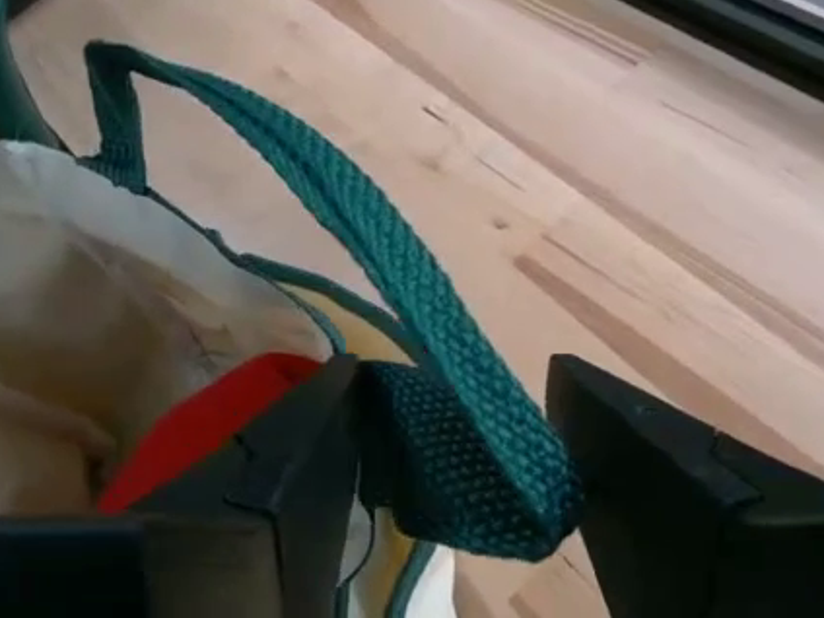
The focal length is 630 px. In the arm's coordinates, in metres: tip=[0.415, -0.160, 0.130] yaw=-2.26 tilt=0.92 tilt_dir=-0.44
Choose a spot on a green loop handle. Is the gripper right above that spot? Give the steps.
Green loop handle: pixel (335, 191)
Where the gripper would land: (465, 374)
Gap right in the image ≈ -0.014 m
Gap up in the image ≈ 0.022 m
Image right, in the arm's axes = (cos(yaw), sin(yaw)) = (cos(-2.26), sin(-2.26)) = (-0.636, -0.772)
Image up, in the arm's axes = (-sin(yaw), cos(yaw)) = (0.772, -0.636)
Move = gap right * image right + gap up * image up = -0.014 * (-0.636, -0.772) + 0.022 * (0.772, -0.636) = (0.026, -0.003) m
New position = tip + move = (0.415, -0.160) + (0.026, -0.003) = (0.441, -0.163) m
Distance to move = sqrt(0.026^2 + (-0.003)^2) = 0.026 m
Lined up (within 0.02 m)? 0.026 >= 0.02, so no
